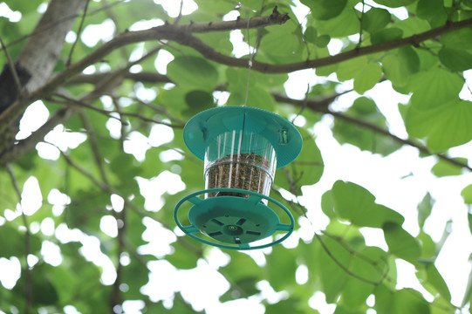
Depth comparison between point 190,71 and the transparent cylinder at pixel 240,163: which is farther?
Point 190,71
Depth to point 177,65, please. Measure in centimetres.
131.1cm
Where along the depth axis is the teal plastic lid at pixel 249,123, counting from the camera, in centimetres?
111.3cm
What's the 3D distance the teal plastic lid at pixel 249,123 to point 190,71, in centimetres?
24.8cm
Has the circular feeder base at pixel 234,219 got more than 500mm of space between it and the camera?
Yes
